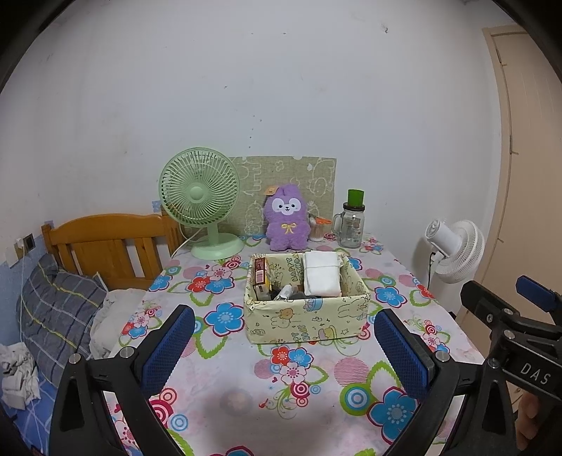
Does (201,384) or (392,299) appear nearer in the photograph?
(201,384)

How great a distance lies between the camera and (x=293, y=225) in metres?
0.657

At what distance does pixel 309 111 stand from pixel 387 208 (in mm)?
481

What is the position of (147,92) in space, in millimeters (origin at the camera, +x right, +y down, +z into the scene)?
(-492, -555, 518)

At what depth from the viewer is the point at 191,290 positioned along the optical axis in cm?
47.7

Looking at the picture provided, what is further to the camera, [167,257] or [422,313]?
[167,257]

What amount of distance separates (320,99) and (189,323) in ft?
2.506

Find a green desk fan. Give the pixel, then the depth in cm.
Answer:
[200, 200], 49.8 cm

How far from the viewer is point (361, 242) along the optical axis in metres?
0.727

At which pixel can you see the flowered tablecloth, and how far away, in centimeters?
(225, 379), 27.4 centimeters

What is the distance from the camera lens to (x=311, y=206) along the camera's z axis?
77.0 cm

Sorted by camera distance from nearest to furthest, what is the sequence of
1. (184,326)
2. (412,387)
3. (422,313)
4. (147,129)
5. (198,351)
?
(412,387) → (184,326) → (198,351) → (422,313) → (147,129)

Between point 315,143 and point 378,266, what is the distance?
453 mm

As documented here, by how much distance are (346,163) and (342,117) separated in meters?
0.171

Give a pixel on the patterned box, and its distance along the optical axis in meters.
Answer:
[306, 321], 0.317 meters

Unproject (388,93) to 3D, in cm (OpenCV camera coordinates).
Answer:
(40.2, -57.9, 60.2)

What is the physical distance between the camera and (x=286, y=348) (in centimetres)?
33.4

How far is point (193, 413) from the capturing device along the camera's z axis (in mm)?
211

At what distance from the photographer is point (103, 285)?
73.5 centimetres

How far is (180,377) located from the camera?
0.264 metres

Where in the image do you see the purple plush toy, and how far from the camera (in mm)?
(286, 219), 656 mm
